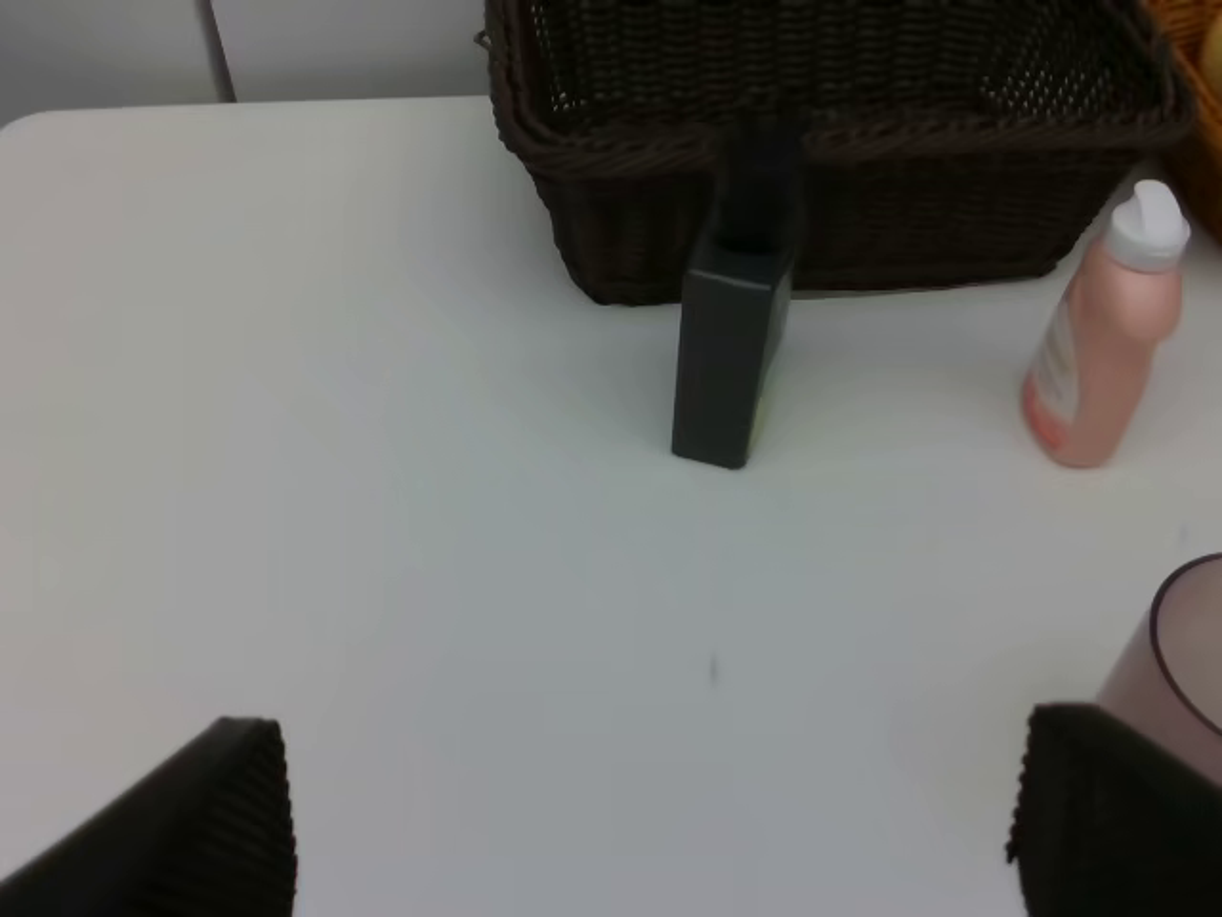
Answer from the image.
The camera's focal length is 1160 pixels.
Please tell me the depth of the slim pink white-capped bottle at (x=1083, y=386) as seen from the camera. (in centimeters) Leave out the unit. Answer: 46.1
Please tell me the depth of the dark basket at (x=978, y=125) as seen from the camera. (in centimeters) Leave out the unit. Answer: 47.8
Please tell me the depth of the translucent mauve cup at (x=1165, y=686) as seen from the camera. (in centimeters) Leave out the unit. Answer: 32.2
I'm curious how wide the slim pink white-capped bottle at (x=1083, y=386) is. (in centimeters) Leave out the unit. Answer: 4.3
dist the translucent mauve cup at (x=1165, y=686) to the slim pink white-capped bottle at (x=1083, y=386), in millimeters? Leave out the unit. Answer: 170
